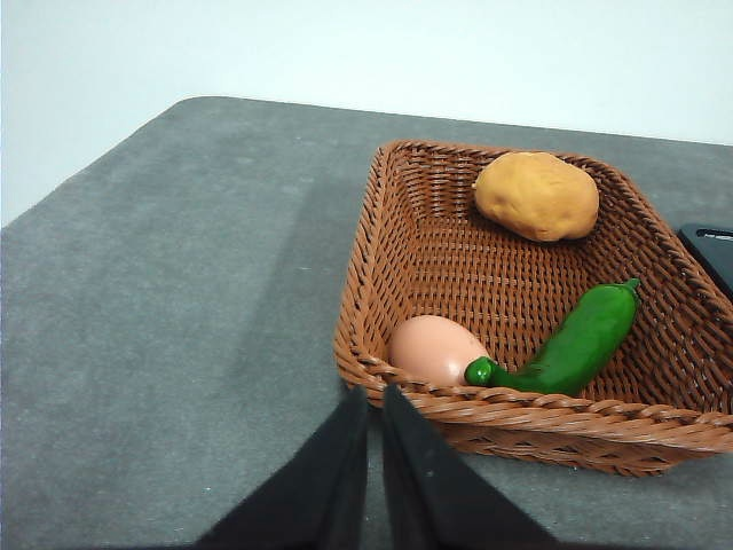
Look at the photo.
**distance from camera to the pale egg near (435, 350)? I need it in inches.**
9.8 inches

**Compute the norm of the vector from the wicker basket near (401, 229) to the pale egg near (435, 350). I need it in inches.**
5.6 inches

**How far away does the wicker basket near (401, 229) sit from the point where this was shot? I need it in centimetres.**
37.1 centimetres

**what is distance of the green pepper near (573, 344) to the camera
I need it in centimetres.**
27.1 centimetres

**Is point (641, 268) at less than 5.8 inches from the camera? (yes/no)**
no

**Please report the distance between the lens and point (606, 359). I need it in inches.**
10.9 inches

